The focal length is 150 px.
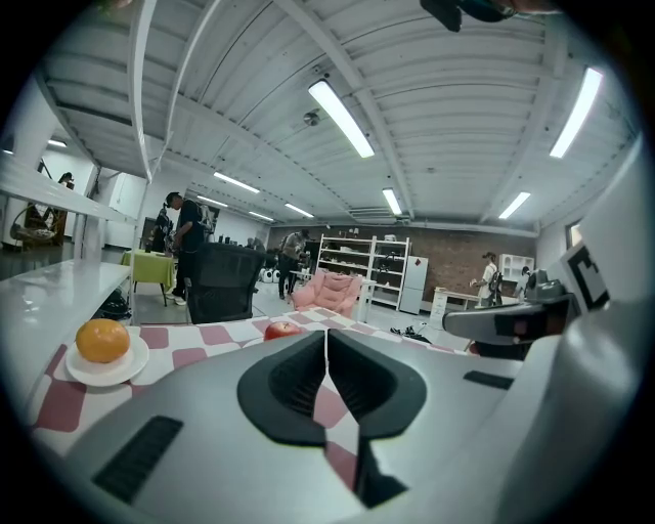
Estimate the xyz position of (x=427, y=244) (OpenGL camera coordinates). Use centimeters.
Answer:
(297.9, 40.6, -408.3)

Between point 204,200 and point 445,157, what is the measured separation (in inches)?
242.59

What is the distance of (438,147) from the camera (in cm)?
165.4

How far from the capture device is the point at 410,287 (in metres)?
3.729

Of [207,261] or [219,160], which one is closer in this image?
[207,261]

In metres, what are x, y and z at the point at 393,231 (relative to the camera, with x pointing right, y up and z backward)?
(2.110, 0.819, -4.595)

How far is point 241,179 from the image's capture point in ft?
12.011

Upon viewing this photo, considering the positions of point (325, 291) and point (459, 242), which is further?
point (459, 242)

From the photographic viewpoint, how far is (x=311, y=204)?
499.6 cm

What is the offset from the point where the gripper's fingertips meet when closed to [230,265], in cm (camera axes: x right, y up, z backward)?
(-66.9, -0.1, -86.1)

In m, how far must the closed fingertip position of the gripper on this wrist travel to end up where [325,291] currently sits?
1.865

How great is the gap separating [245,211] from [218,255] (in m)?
4.656

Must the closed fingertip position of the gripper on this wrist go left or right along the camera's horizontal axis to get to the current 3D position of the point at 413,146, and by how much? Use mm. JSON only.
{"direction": "right", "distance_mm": 1280}

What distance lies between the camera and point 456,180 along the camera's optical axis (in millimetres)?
2185

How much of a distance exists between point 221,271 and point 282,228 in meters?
4.782

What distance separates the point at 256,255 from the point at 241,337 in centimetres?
86.2

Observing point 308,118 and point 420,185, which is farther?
point 420,185

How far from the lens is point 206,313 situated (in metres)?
0.904

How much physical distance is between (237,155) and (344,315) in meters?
3.504

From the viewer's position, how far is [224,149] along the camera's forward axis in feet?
7.760

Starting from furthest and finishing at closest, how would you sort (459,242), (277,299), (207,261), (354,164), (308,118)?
(459,242) > (277,299) > (354,164) > (308,118) > (207,261)

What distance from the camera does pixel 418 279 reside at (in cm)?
366.3

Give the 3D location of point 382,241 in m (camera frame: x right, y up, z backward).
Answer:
(1.617, 0.487, -4.305)

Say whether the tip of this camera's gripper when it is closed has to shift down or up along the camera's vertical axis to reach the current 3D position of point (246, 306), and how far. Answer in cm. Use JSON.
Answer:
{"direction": "down", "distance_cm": 34.5}

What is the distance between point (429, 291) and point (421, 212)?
2.283 metres

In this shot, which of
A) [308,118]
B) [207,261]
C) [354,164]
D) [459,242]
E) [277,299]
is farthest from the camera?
[459,242]

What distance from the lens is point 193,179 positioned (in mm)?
3389
